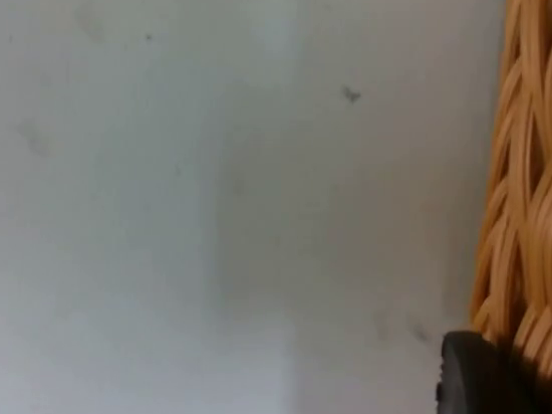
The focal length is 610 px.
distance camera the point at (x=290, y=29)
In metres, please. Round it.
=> 0.13
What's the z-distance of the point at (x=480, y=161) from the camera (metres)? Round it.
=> 0.14
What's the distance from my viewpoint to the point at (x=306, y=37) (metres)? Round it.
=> 0.13
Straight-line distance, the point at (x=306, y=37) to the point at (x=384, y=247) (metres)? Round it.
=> 0.05
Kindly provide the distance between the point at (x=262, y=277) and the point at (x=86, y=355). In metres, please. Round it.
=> 0.04
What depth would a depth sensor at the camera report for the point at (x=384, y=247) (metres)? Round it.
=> 0.14
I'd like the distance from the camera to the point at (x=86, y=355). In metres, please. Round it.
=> 0.13
